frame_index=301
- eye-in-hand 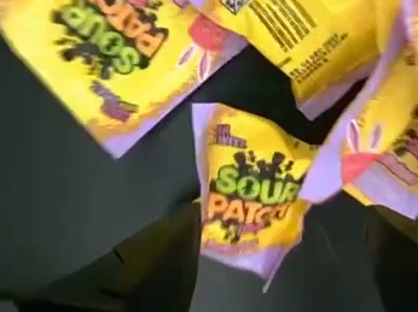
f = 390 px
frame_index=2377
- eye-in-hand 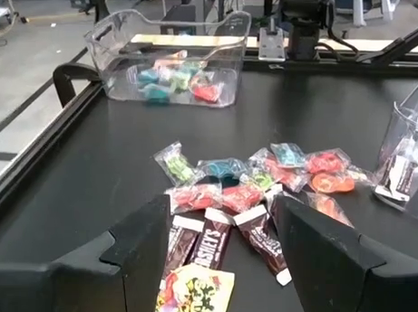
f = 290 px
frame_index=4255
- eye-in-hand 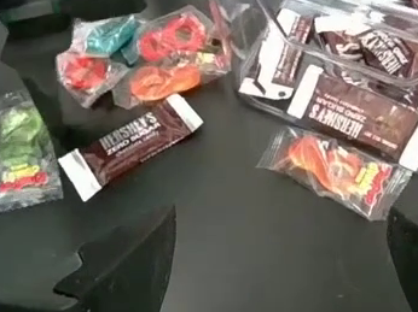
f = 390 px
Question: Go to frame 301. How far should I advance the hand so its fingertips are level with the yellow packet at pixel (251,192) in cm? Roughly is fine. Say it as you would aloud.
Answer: Four centimetres

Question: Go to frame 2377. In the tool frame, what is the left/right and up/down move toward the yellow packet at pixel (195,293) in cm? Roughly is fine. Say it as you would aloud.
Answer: One centimetre left, then twelve centimetres down

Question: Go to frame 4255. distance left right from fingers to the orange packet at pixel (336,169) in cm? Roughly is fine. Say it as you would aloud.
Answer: Four centimetres right

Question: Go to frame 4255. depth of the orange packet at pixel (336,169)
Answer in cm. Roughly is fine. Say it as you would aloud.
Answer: Twenty-one centimetres

